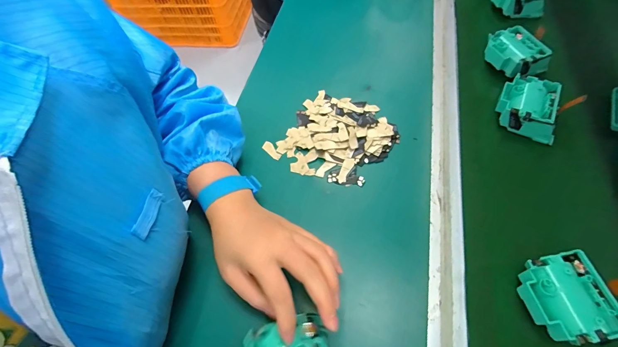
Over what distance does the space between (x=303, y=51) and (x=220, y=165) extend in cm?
64.8

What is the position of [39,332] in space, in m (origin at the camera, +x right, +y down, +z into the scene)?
(-0.145, 0.086, 0.164)

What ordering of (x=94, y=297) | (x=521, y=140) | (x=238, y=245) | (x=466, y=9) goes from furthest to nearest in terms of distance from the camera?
1. (x=466, y=9)
2. (x=521, y=140)
3. (x=238, y=245)
4. (x=94, y=297)

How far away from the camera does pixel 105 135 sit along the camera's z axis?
0.718 feet

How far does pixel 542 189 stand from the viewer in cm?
39.7

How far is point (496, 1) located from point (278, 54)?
1.987 feet

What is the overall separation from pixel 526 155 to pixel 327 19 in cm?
61.2

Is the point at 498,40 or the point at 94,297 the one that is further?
the point at 498,40

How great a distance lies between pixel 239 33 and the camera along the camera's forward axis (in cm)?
181.4

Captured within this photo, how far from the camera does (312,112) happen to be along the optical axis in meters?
0.460

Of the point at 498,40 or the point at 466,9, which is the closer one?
the point at 498,40

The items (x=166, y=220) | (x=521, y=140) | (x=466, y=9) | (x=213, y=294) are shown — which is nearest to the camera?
(x=166, y=220)

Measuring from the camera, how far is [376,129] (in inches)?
16.85

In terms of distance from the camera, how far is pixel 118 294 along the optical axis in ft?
0.710

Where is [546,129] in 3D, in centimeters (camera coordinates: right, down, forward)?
(30.3, -5.6, 38.8)

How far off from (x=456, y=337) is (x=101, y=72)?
38.0cm

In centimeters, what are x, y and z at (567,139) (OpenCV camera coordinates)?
(35.6, -4.7, 41.9)

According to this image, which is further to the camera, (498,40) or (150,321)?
(498,40)

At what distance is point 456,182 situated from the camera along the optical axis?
387 millimetres

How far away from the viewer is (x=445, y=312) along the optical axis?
308 millimetres

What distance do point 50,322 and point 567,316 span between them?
1.265 feet

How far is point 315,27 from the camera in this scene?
0.855 metres

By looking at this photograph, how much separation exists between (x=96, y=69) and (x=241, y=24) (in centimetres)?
181.4
